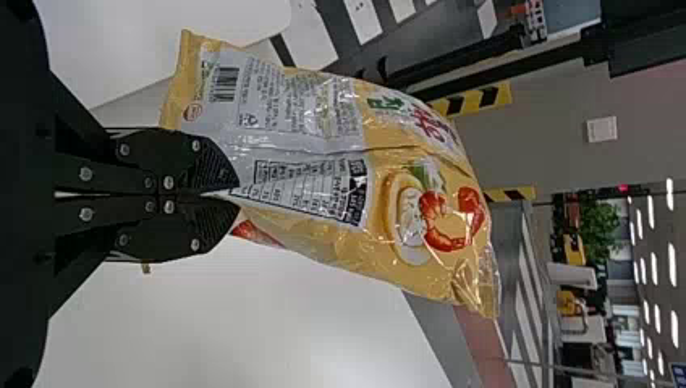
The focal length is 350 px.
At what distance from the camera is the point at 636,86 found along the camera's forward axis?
1.62 m

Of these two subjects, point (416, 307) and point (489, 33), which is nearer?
point (416, 307)

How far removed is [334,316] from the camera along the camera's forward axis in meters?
0.57

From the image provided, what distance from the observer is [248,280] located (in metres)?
0.46

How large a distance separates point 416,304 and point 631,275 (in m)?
10.83

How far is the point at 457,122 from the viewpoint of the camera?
6.892 feet

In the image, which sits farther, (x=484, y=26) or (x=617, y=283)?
(x=617, y=283)

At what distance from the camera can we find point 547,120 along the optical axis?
1.86 metres

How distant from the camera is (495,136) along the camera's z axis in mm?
2031

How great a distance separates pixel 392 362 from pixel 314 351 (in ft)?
0.80

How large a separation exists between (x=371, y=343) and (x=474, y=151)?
173.4 centimetres

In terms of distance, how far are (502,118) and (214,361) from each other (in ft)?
6.43

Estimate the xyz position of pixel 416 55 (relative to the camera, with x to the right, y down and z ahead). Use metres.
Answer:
(0.591, -1.188, 3.041)

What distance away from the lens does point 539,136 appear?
1.92m

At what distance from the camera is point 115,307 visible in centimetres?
33.9

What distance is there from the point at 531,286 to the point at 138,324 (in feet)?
23.80

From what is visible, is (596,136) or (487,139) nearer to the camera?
(596,136)

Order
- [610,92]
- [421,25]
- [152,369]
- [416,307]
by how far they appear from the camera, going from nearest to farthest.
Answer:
[152,369] < [610,92] < [416,307] < [421,25]

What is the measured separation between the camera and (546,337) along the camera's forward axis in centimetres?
707.1

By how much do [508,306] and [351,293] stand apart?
482.9 cm

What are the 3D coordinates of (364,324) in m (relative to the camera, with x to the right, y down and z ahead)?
(0.030, 0.238, 0.634)

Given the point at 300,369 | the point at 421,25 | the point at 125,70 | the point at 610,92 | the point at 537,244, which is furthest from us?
the point at 537,244

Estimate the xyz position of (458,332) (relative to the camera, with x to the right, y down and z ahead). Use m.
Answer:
(0.969, 1.231, 3.078)
